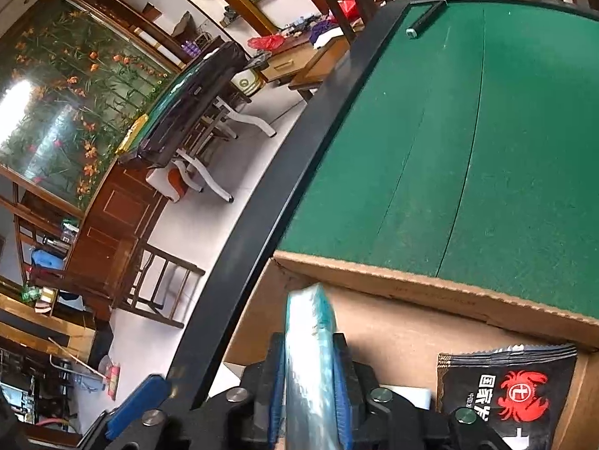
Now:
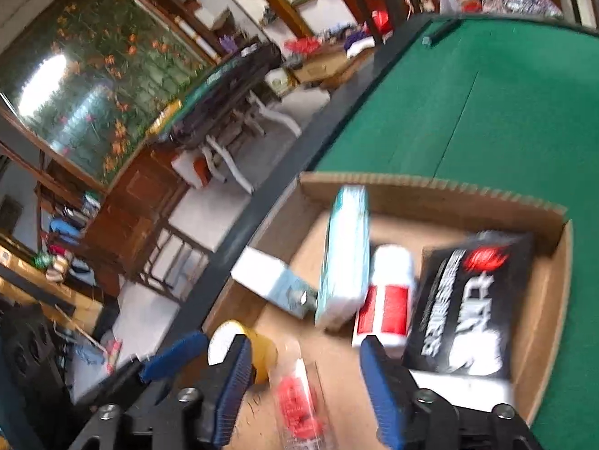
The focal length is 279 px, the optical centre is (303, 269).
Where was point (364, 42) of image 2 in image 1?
[331, 32]
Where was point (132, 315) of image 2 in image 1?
[126, 337]
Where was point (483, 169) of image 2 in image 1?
[512, 226]
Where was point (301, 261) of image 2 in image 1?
hidden
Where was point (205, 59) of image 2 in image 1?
[169, 67]
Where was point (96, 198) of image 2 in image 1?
[75, 224]
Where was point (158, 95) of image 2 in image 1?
[125, 110]
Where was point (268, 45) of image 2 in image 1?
[230, 45]
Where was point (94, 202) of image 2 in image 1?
[72, 227]
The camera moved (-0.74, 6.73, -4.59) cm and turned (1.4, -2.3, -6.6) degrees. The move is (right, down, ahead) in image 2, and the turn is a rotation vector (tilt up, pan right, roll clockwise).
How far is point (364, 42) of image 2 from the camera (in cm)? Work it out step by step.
In image 1: (331, 32)
Lens distortion: too large to triangulate
Depth by eye ≈ 135.5 cm
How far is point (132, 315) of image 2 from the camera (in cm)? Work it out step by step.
In image 1: (126, 337)
Lens distortion: too large to triangulate
Depth by eye ≈ 223.3 cm
